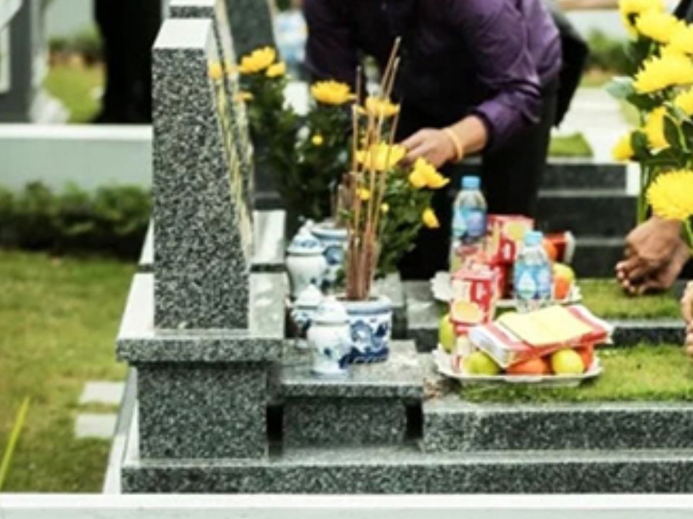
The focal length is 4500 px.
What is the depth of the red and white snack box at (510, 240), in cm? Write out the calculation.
Opposite edges: (486, 228), (533, 228)
Real size: about 10.2 cm
Apparent size = 533 - 486 = 47 px
Distance = focal length * real size / apparent size = 4500 * 10.2 / 47 = 976.6 cm
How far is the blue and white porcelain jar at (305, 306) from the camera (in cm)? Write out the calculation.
Opposite edges: (319, 288), (297, 335)
Real size: about 9.9 cm
Apparent size = sqrt((319 - 297)^2 + (335 - 288)^2) = 52 px
Distance = focal length * real size / apparent size = 4500 * 9.9 / 52 = 856.7 cm
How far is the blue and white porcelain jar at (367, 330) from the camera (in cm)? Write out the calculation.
Opposite edges: (370, 297), (370, 363)
Real size: about 12.3 cm
Apparent size = 363 - 297 = 66 px
Distance = focal length * real size / apparent size = 4500 * 12.3 / 66 = 838.6 cm
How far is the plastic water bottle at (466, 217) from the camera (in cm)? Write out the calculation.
Opposite edges: (464, 175), (460, 267)
Real size: about 20.4 cm
Apparent size = sqrt((464 - 460)^2 + (267 - 175)^2) = 92 px
Distance = focal length * real size / apparent size = 4500 * 20.4 / 92 = 997.8 cm
